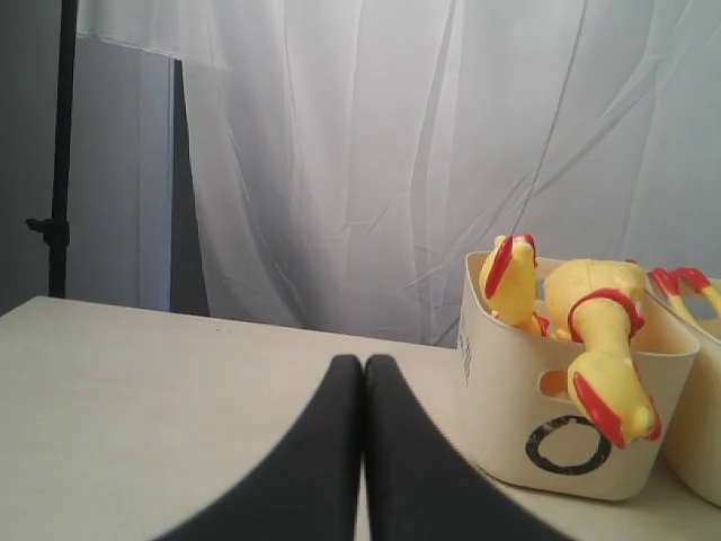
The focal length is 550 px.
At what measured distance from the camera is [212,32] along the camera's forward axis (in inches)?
33.11

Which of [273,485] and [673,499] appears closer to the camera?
[273,485]

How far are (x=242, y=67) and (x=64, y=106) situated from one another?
0.824ft

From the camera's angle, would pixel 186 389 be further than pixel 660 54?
No

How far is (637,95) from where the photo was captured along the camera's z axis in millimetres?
741

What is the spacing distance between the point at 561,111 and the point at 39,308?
72.2cm

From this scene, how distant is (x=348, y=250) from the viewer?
861mm

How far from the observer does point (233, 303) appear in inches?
38.69

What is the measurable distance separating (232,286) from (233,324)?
10.62 inches

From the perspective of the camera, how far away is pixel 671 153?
755mm

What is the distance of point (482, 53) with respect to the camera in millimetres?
748

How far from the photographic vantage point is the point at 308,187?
847 mm

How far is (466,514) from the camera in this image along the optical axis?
6.4cm

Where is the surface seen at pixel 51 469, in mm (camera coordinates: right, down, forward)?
(-236, 172, 430)

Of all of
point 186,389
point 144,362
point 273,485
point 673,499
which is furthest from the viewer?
point 144,362

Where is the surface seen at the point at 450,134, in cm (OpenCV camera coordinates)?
(12.9, -15.6, 78.2)

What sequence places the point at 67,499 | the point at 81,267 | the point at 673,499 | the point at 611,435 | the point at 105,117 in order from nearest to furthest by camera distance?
the point at 611,435 < the point at 67,499 < the point at 673,499 < the point at 105,117 < the point at 81,267

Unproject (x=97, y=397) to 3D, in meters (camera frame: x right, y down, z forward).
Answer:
(-0.246, 0.143, 0.528)

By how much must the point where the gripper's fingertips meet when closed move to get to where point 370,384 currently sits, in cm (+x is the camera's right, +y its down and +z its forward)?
(0.0, -0.7, -1.9)

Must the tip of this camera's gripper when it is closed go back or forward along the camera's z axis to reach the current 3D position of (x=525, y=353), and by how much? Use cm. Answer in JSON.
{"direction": "forward", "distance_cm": 31.1}

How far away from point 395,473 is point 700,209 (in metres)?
0.840

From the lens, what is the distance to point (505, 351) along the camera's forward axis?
0.442m

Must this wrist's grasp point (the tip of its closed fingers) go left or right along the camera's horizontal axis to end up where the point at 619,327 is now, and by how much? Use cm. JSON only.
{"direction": "right", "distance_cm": 18.2}

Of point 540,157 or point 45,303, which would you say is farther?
point 540,157

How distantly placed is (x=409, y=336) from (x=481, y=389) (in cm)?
40.4

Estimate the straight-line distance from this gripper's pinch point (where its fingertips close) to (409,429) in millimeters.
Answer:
35

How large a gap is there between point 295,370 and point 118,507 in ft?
0.796
